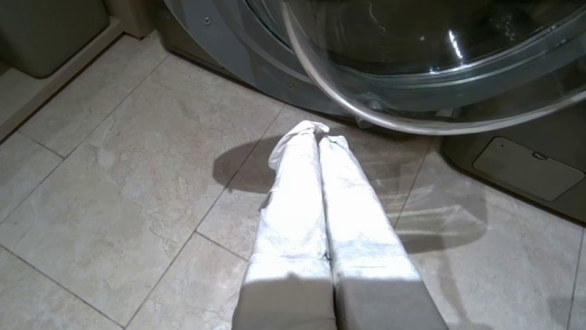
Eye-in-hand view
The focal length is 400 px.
Checking: how far is the solid-walled grey bin @ column 30, row 10 from my camera right now?
77.3 centimeters.
How far is it from point column 525, row 256 over to the solid-walled grey bin @ column 30, row 10?
108.7 centimeters.
Let me know the depth of point column 57, row 167.
82.4 centimeters.
What depth does the camera see point column 102, row 228 at?
75.8 centimeters.
Estimate the real-world distance between point column 522, row 152 and point column 535, row 250.
20.0 centimeters.
Give me the depth of point column 141, row 5.
94.7 centimeters.
Depth reading at point column 522, row 152?
73.6 centimeters.
